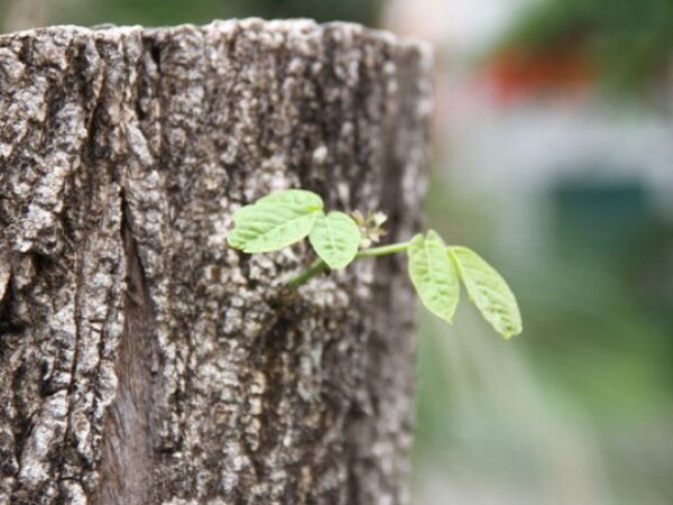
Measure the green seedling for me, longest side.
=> 86 millimeters.
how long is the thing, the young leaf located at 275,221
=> 30 millimeters.
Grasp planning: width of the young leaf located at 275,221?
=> 16 millimeters.
